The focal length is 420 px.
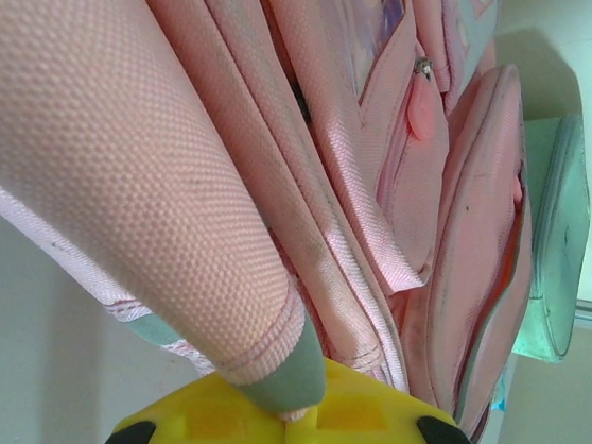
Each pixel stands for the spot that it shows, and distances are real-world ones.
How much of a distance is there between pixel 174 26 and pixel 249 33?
0.052 feet

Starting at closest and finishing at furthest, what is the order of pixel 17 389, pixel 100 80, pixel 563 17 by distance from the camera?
pixel 100 80, pixel 17 389, pixel 563 17

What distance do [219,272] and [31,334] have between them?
0.126 m

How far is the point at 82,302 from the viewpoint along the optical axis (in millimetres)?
158

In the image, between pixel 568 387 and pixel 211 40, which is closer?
pixel 211 40

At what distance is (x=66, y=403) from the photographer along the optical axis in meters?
0.156

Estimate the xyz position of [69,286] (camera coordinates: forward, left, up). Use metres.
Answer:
(0.154, 0.086, -0.024)

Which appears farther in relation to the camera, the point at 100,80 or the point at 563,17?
the point at 563,17

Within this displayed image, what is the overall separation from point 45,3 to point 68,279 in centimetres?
13.3

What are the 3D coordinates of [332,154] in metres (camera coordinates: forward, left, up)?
(0.109, -0.009, 0.017)

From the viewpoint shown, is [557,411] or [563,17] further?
[557,411]

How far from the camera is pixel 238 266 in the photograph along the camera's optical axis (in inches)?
2.30

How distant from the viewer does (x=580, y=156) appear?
503mm

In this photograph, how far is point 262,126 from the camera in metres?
0.081

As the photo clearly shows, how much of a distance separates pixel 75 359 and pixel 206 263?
0.134 meters

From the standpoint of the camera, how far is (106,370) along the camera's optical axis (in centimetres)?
16.7

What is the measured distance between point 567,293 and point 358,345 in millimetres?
510

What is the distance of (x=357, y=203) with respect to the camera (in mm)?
113

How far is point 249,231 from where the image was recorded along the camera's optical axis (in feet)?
0.203

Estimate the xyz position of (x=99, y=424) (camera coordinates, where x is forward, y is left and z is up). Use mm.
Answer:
(167, 81, -83)

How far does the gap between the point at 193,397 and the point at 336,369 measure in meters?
0.027

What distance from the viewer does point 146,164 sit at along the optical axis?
1.99 inches

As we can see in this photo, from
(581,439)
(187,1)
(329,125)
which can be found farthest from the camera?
(581,439)
